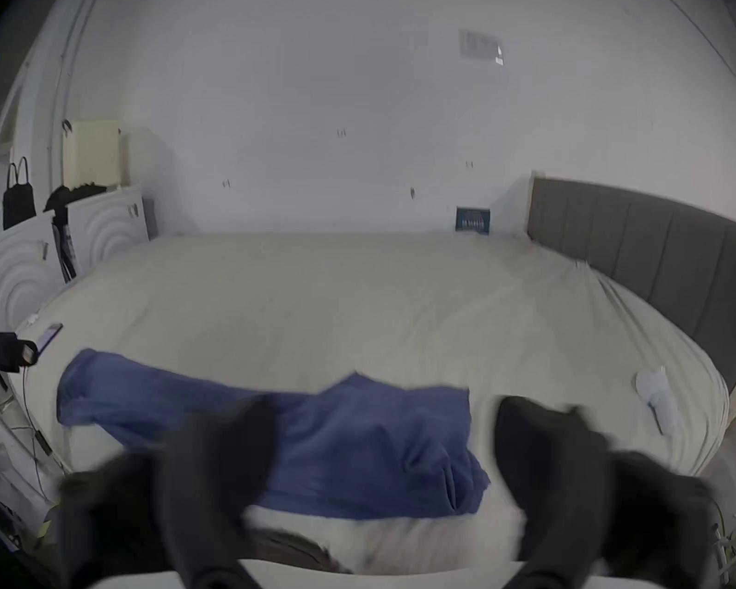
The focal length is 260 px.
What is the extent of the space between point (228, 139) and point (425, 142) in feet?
3.328

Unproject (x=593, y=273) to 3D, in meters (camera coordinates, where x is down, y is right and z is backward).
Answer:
(-0.056, 0.667, -0.587)

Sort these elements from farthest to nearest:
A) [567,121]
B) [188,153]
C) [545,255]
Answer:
[188,153] → [567,121] → [545,255]

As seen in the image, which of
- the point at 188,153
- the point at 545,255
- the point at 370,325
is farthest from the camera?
the point at 188,153

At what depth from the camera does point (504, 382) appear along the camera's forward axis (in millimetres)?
339

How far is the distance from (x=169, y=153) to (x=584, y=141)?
2383 millimetres

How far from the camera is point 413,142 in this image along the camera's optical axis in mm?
1074

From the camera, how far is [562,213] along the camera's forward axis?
788 mm

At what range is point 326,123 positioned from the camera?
1060 millimetres

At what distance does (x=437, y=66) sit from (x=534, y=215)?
2.788 ft

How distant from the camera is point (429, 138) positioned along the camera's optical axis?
3.467ft

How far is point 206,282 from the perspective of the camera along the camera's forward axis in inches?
25.53

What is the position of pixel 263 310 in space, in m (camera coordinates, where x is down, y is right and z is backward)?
(0.034, -0.220, -0.524)

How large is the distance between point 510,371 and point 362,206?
3.466ft

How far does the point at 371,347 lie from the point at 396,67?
1242 mm

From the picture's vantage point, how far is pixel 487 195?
1145 mm

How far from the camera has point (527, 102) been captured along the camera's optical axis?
2.954 ft

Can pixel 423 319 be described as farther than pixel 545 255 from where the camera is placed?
No

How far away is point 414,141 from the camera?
1071 millimetres

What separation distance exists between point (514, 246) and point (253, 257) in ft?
3.150

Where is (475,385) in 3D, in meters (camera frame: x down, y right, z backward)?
(0.131, 0.151, -0.340)

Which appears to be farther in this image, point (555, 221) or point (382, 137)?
point (382, 137)
